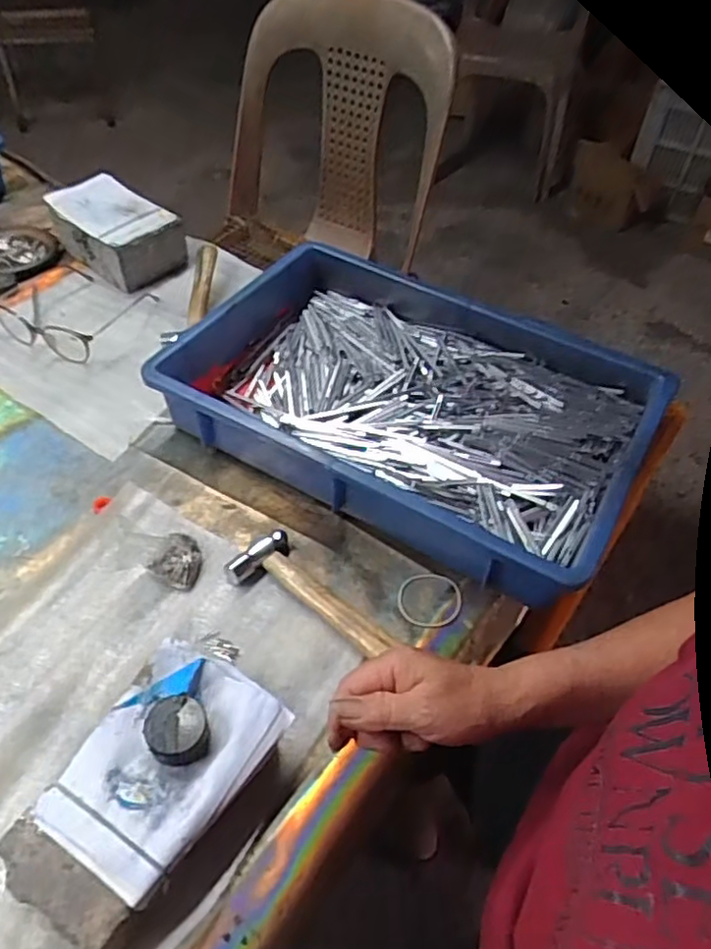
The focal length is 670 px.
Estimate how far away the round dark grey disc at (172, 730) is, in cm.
42.7
